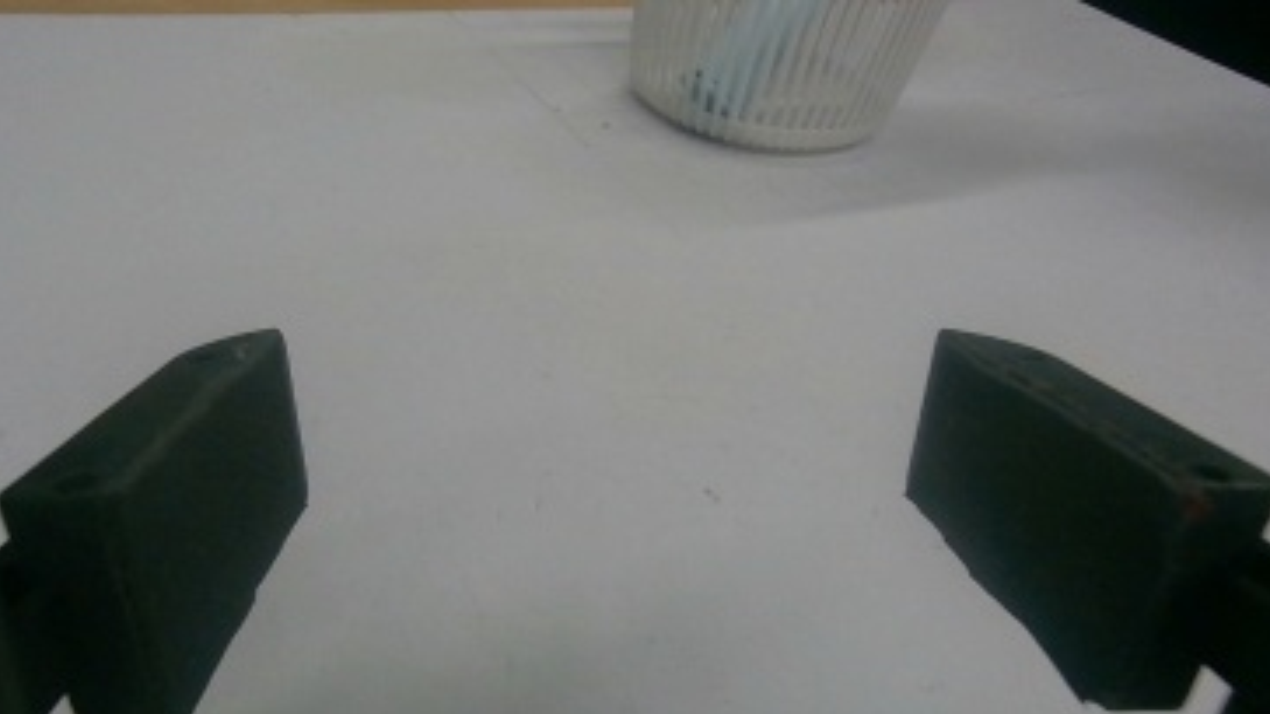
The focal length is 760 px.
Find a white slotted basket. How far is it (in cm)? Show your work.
Position in the image: (781, 68)
Edges: (631, 77), (907, 77)
Size in pixels = 907 - 631 = 276 px
Real size ≈ 11.9 cm
Distance = focal length · real size / size in pixels = 760 · 11.9 / 276 = 32.8 cm
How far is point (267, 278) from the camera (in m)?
0.220
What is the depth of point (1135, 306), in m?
0.285
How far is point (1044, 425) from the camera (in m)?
0.080
